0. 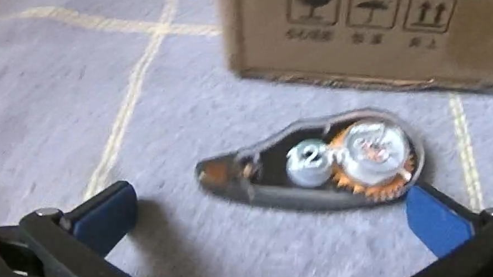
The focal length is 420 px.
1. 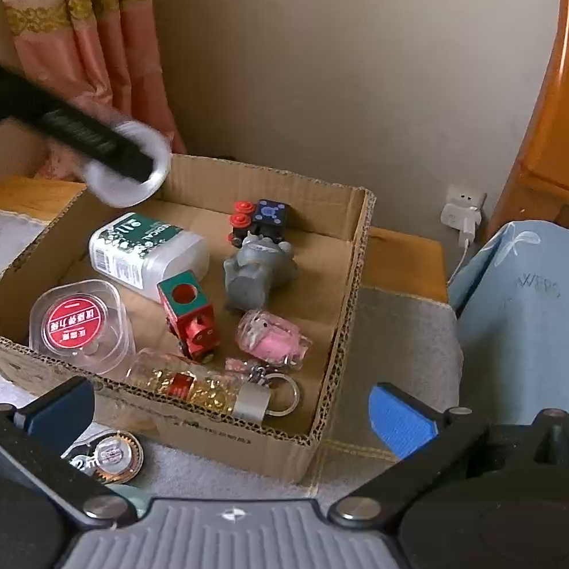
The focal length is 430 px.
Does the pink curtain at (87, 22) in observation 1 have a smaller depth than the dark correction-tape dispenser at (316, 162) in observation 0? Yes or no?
no
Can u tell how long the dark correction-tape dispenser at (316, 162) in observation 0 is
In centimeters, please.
8.7 centimetres
